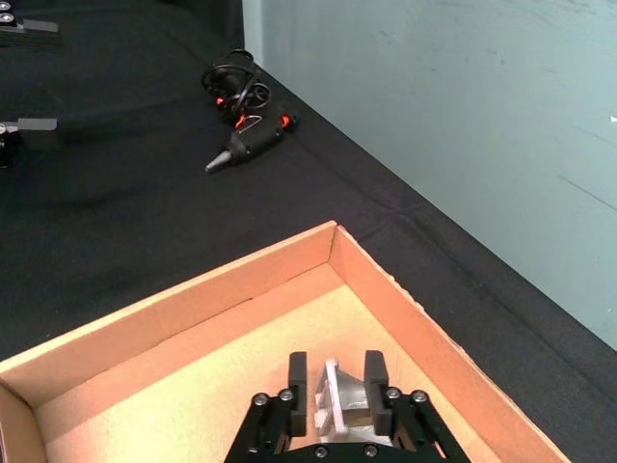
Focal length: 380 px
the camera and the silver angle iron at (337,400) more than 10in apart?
no
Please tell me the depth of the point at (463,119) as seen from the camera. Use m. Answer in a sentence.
The distance between the lens and the point at (463,119) is 0.598m.
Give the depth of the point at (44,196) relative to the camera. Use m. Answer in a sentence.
Relative to the camera, the point at (44,196) sits at a depth of 0.295m.
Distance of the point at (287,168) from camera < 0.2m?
no
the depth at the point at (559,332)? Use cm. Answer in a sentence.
Measured from the camera, the point at (559,332) is 27.2cm away.
